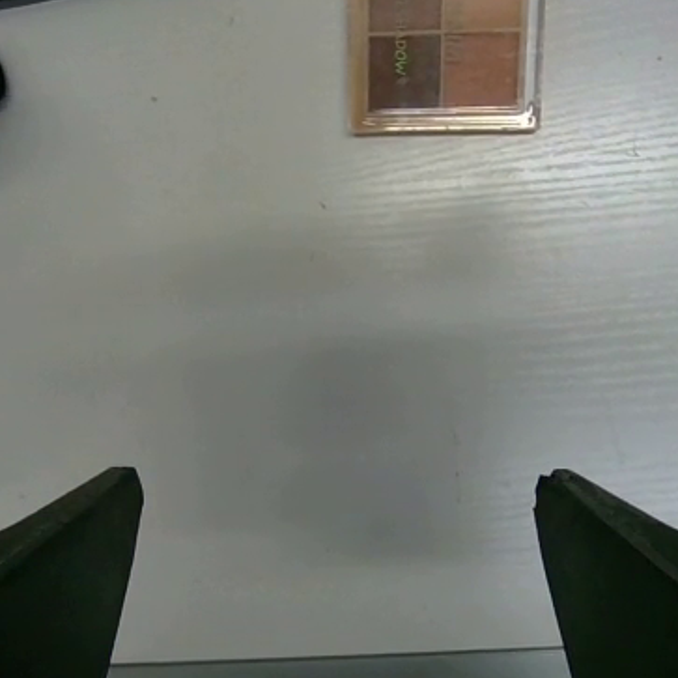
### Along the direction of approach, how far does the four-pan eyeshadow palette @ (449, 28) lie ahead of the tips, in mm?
177 mm

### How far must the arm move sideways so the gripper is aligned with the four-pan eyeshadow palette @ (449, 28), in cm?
right by 3.9 cm

